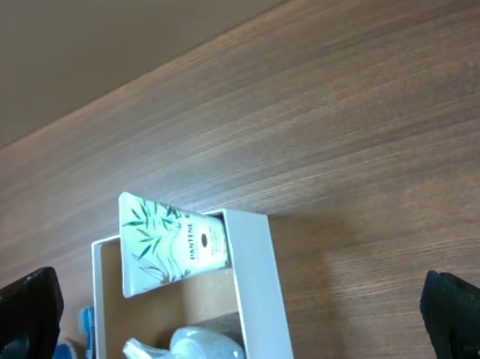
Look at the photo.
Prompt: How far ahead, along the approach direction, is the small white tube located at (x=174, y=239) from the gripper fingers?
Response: Approx. 18.0 cm.

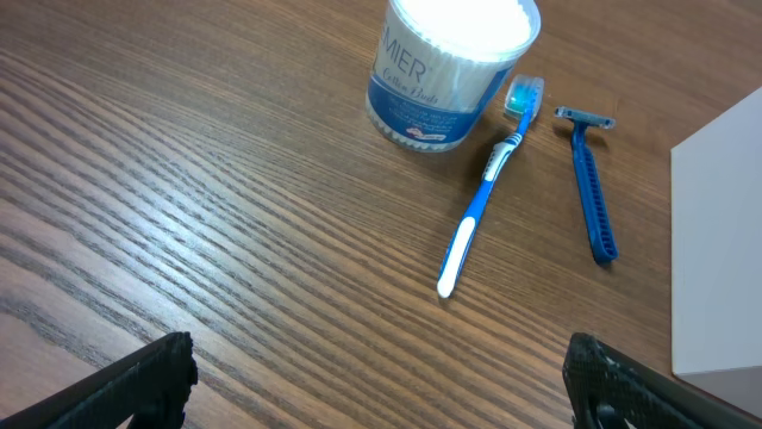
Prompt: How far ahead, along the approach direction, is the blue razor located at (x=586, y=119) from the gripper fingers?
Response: Approx. 20.4 cm.

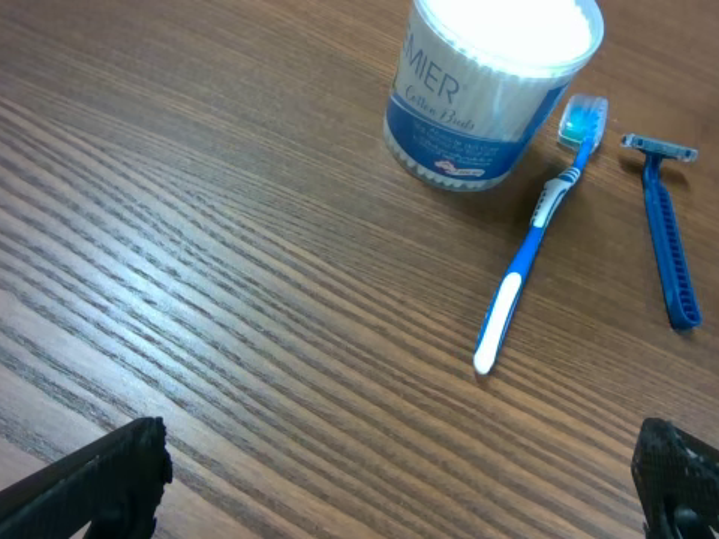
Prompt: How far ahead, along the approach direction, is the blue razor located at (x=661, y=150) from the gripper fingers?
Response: Approx. 20.4 cm.

